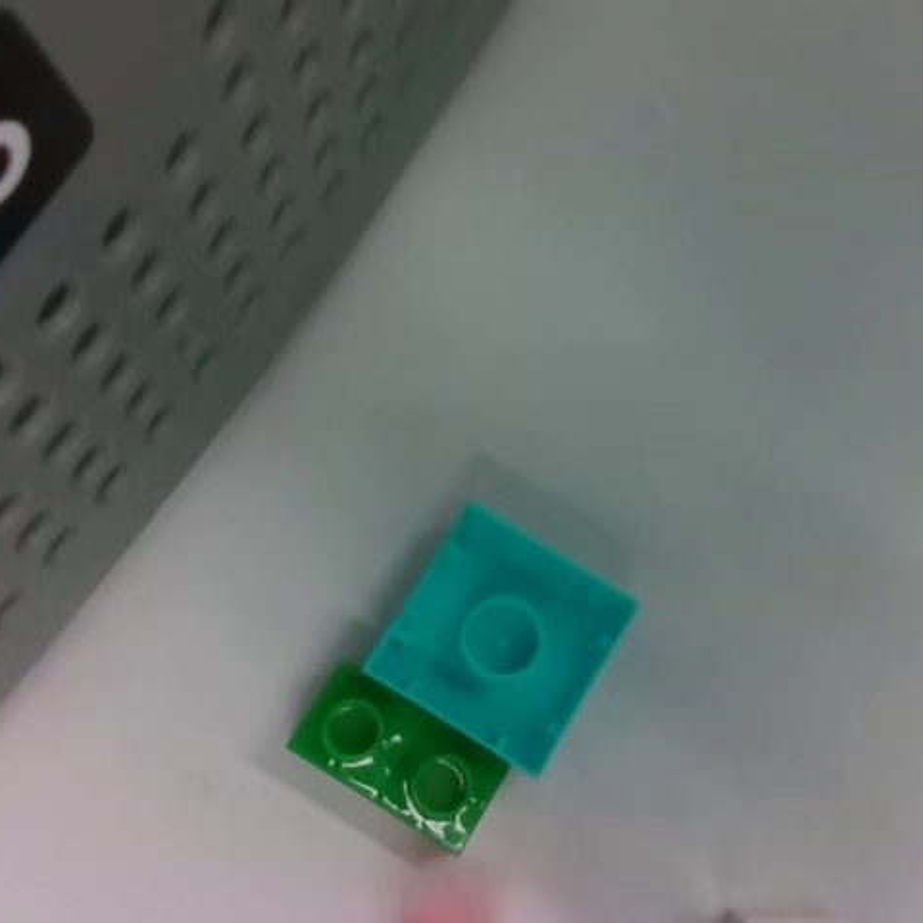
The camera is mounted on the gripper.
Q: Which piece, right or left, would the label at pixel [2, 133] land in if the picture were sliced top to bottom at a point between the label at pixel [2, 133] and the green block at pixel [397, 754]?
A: Left.
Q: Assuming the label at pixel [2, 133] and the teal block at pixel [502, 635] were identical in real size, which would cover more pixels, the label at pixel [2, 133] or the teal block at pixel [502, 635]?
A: The label.
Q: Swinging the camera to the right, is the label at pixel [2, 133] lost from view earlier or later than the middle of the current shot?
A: Earlier.
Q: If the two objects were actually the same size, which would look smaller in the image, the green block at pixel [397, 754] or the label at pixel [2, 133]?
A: The green block.
